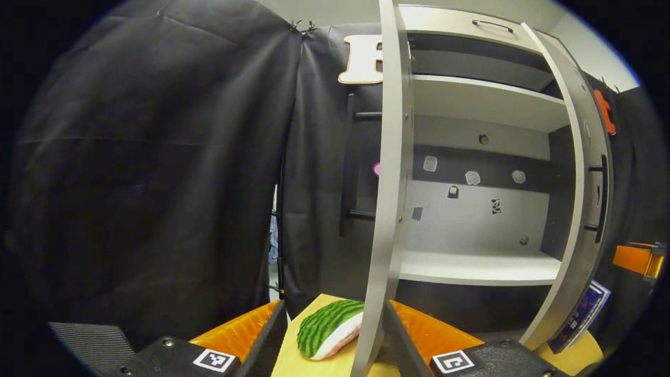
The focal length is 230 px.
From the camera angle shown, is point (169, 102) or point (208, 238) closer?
point (169, 102)

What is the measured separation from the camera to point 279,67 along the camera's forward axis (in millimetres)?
701

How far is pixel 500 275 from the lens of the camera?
312 millimetres

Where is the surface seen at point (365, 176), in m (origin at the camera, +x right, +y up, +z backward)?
(0.104, 0.046, -0.749)

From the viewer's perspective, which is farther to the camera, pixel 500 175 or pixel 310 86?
pixel 310 86

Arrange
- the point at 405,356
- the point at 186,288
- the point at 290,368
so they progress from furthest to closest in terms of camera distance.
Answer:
the point at 186,288
the point at 290,368
the point at 405,356

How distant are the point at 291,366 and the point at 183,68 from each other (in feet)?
2.781

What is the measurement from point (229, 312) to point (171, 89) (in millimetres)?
707

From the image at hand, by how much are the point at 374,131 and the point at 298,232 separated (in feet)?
1.535

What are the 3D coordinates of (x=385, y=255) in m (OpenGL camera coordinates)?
(0.035, -0.053, -0.147)

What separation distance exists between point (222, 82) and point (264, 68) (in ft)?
0.647

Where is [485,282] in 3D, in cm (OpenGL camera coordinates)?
(27.3, -18.6, -30.4)

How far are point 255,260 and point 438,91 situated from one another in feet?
2.424

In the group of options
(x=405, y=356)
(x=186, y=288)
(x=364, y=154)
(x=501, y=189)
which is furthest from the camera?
(x=364, y=154)

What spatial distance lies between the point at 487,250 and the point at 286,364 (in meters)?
0.626

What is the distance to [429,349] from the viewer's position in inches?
2.78

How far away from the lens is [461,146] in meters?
0.571

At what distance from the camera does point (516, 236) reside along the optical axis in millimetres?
500

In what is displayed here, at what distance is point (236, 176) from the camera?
577mm

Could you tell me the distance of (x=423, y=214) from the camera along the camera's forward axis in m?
0.616

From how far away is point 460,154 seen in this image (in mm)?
573

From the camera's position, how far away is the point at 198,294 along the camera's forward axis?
43.9cm

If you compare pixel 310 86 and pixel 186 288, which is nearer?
pixel 186 288
